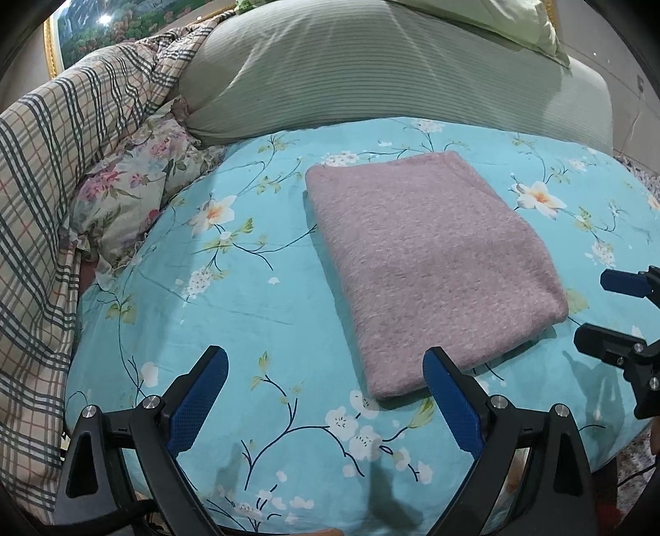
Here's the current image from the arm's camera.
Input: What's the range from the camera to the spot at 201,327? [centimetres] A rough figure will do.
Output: Roughly 25 centimetres
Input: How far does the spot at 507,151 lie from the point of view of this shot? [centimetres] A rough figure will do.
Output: Roughly 38 centimetres
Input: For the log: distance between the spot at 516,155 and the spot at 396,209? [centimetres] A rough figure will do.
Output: Roughly 38 centimetres
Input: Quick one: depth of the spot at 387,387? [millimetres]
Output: Roughly 161 millimetres
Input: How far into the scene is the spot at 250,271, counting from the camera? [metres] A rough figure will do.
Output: Roughly 0.30 metres
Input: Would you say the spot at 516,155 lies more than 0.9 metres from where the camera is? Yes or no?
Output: No
